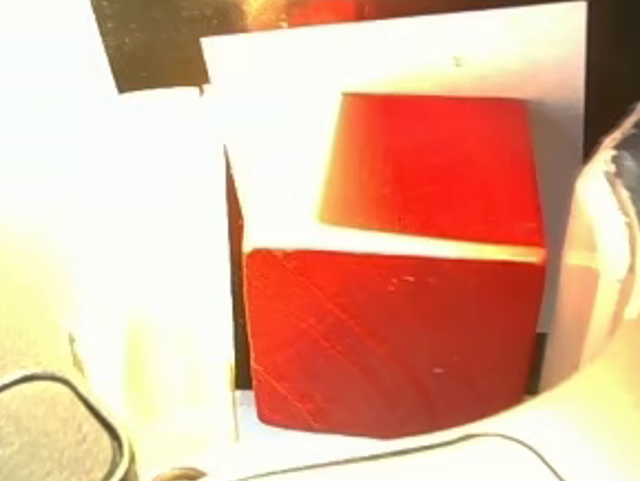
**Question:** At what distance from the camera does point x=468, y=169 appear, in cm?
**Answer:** 12.5 cm

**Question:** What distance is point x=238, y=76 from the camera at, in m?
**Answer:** 0.148 m

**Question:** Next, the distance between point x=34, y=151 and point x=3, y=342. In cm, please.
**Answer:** 9.6 cm

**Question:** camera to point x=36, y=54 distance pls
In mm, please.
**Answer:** 149 mm

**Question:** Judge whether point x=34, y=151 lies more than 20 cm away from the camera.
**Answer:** No

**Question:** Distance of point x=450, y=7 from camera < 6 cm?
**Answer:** No

